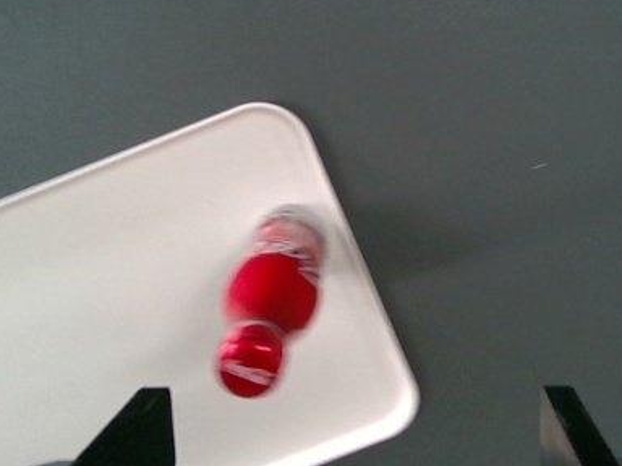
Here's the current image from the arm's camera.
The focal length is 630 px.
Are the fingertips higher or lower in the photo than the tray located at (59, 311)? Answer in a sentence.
The fingertips are lower in the photo.
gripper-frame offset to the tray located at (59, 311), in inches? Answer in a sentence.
It's 8.7 inches left, 2.8 inches down and 10.6 inches forward in the gripper's frame.
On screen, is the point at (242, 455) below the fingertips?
Yes.
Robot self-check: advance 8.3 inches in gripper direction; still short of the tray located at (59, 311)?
yes
